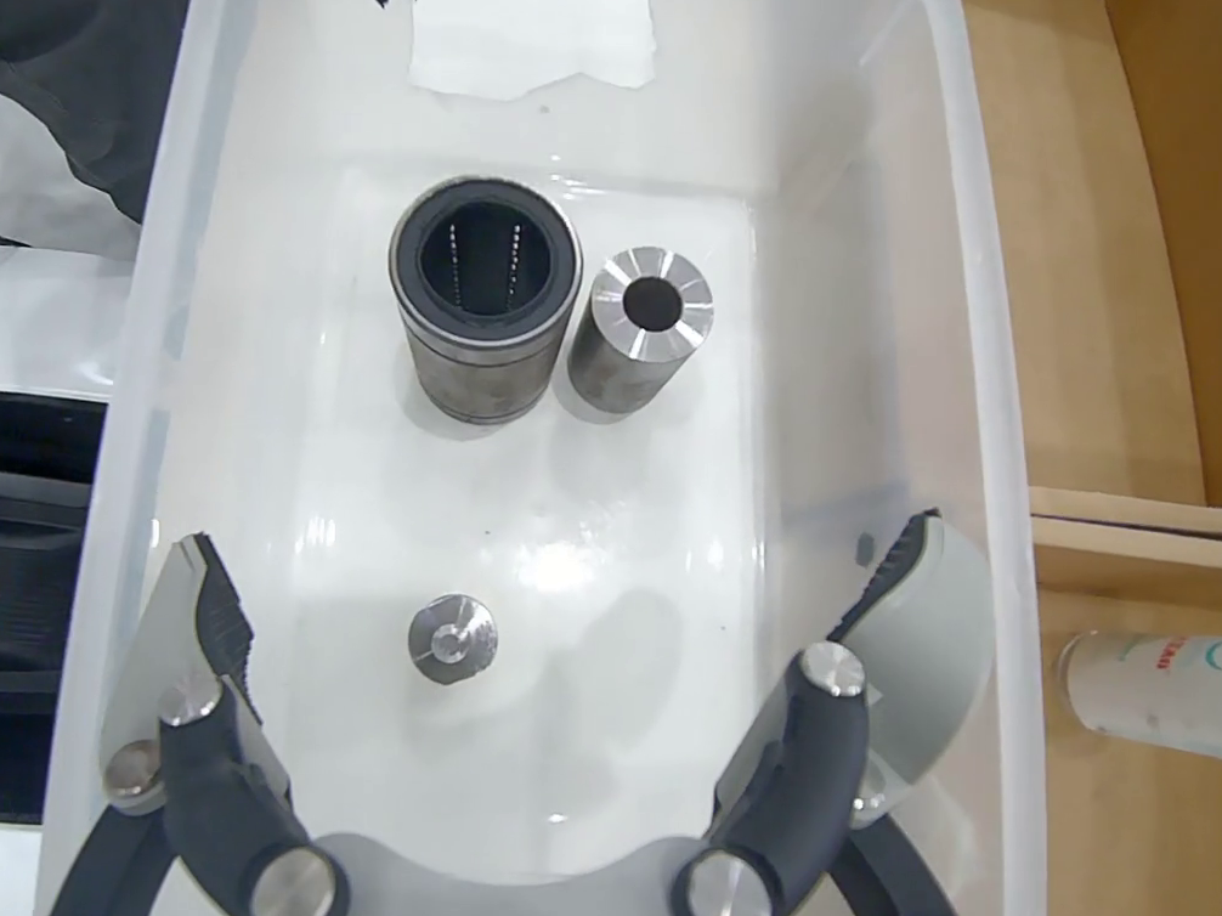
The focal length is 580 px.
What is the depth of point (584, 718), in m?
0.20
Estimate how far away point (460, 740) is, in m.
0.20
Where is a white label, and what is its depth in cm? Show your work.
Location: (531, 20)
Edge pixels: (412, 9), (651, 20)
Apparent size = √((651 − 412)² + (20 − 9)²) = 239 px
Real size ≈ 7.3 cm
Distance = focal length × real size / apparent size = 580 × 7.3 / 239 = 17.7 cm
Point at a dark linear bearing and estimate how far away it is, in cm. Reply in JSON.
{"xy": [485, 293], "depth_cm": 18.5}
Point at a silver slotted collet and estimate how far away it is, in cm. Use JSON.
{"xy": [640, 328], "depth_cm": 17.5}
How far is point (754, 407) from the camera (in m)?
0.23
